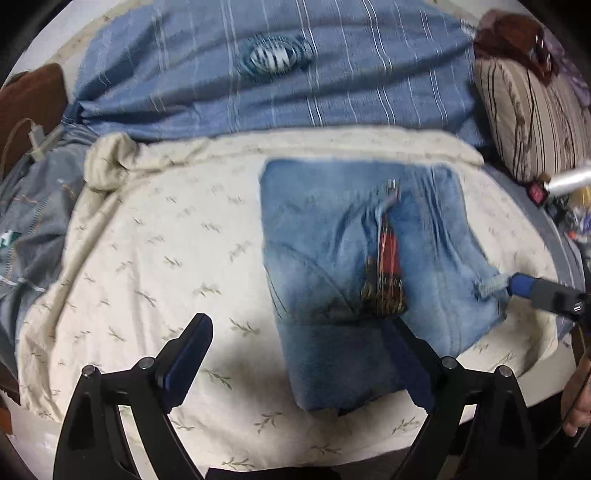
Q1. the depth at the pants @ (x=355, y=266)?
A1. 139 mm

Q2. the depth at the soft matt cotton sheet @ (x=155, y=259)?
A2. 210 mm

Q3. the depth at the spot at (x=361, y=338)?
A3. 119 mm

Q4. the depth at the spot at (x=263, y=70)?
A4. 324 mm

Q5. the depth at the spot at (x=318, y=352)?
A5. 125 mm

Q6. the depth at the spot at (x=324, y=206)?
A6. 174 mm

